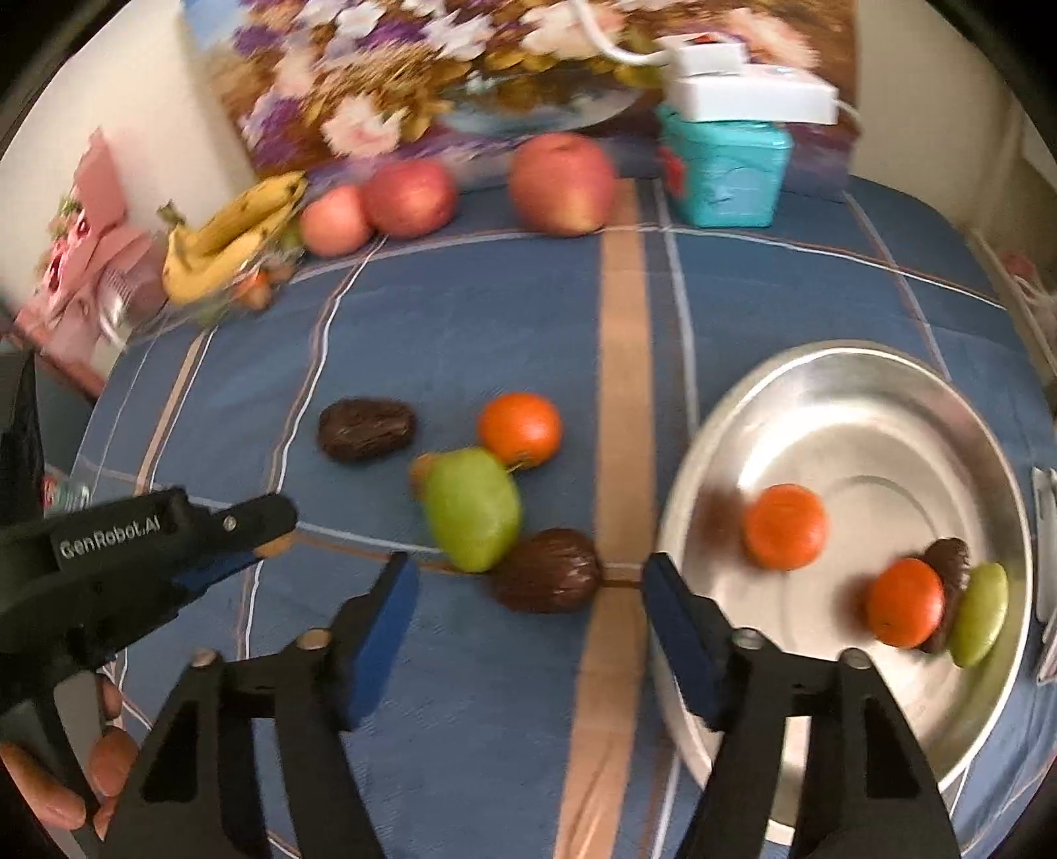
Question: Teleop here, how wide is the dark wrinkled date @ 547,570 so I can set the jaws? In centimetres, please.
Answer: 3.2

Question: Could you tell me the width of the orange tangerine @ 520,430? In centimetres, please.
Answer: 3.6

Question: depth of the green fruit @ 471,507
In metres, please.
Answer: 0.151

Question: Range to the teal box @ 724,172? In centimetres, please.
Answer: 19.0

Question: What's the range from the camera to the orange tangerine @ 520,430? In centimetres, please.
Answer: 16.7

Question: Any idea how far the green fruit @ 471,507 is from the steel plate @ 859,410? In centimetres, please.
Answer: 19.7

